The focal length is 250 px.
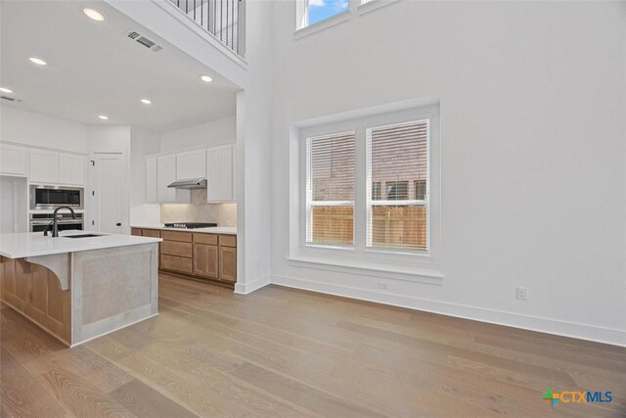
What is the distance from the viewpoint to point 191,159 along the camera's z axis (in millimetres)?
4754

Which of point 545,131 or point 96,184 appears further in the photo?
point 96,184

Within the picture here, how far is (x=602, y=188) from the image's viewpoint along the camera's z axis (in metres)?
2.25

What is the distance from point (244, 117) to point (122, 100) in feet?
7.02

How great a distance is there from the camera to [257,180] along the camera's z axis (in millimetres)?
3740

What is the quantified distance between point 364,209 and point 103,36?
3434 mm

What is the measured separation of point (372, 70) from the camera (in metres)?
3.23

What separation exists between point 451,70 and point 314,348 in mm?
3220

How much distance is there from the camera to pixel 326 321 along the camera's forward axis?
2689 mm

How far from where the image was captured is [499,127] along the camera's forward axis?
261 cm

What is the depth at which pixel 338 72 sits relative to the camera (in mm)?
3453

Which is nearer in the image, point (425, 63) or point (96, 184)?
point (425, 63)

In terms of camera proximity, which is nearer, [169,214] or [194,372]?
[194,372]

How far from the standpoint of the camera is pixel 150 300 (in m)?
2.82

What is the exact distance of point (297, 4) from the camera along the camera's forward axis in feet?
12.8

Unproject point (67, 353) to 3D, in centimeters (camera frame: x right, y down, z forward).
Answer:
(-203, 120, 208)

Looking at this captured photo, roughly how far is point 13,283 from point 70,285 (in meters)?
1.52

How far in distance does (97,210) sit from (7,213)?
1.19m

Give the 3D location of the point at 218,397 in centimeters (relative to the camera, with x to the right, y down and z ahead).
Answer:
(-60, 121, 160)

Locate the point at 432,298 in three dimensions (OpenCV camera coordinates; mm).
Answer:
(1408, 1046, 2941)

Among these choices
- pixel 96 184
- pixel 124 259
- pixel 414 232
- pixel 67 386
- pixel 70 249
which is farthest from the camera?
pixel 96 184

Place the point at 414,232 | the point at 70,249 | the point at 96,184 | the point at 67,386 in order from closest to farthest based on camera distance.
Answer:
the point at 67,386 < the point at 70,249 < the point at 414,232 < the point at 96,184

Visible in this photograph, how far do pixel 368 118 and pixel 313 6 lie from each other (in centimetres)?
214
